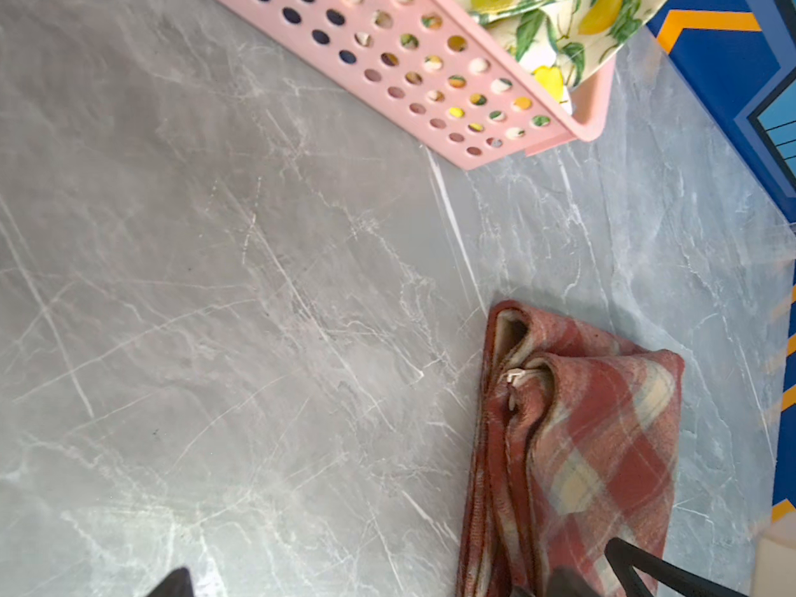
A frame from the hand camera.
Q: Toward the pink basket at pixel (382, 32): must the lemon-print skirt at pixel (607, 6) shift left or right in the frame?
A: left
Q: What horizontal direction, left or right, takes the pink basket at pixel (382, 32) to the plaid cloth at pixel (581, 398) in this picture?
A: right
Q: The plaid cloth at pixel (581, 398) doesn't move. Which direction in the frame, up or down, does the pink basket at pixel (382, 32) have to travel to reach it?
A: down
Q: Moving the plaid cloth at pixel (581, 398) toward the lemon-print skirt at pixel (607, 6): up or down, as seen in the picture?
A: up
